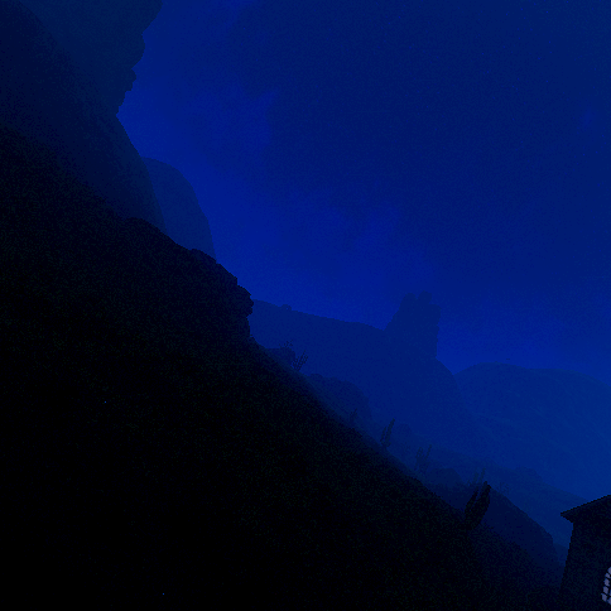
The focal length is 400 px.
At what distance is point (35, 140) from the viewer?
34625 millimetres

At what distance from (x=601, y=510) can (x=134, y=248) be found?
111ft

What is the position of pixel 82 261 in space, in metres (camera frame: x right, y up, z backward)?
(-13.33, 2.63, -24.07)

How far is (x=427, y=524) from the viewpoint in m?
19.1

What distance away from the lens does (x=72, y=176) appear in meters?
35.1

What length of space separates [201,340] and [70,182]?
57.1 ft

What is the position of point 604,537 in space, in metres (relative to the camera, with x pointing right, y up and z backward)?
(15.43, -11.93, -21.57)

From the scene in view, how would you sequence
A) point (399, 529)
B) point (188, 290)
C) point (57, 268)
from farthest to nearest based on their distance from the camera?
point (188, 290)
point (57, 268)
point (399, 529)

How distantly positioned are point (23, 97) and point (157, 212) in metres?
32.3

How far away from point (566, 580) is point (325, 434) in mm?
14226

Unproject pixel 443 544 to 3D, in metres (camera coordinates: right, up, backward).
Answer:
(6.00, -10.33, -18.10)

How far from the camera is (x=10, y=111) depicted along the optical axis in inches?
1380

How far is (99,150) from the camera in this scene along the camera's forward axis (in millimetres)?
48768

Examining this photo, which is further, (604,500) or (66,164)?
(66,164)

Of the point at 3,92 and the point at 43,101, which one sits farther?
the point at 43,101

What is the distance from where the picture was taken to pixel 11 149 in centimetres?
2516

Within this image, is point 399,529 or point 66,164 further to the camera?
point 66,164

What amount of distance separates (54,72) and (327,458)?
51.3 m

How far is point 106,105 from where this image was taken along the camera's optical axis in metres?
54.4

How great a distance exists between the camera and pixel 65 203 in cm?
2634

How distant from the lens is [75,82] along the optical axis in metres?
47.3

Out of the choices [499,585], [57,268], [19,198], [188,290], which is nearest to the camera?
[57,268]

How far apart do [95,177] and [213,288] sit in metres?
20.4
